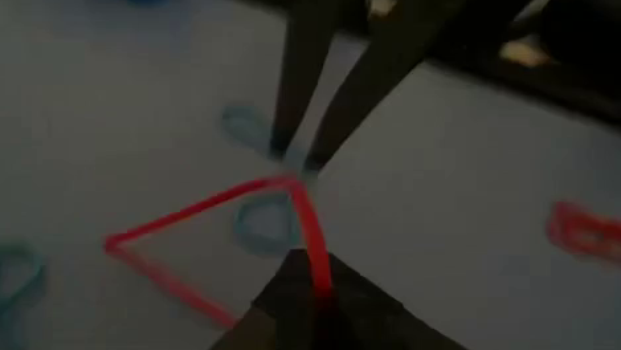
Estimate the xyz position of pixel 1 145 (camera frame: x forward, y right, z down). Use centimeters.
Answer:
(21.9, -16.6, -1.6)

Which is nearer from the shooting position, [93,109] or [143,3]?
[93,109]

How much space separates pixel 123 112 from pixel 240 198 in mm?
101

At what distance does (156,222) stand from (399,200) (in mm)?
155

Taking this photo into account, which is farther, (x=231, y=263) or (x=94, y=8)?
(x=94, y=8)

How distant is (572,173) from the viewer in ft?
1.280

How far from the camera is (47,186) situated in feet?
0.680

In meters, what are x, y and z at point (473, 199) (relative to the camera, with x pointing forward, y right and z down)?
(0.313, 0.115, 0.018)

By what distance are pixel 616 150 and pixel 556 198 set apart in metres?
0.163

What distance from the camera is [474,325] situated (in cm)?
22.4

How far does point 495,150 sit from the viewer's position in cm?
38.0

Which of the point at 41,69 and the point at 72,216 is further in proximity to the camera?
the point at 41,69

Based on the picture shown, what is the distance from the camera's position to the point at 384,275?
232 mm

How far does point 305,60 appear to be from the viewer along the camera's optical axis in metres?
0.101

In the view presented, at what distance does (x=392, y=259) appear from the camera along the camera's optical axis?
24.3 centimetres

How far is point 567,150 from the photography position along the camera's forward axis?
16.66 inches

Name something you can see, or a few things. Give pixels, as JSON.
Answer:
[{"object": "red rubber band", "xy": [197, 208]}]

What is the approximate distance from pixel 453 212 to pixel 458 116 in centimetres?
14.6
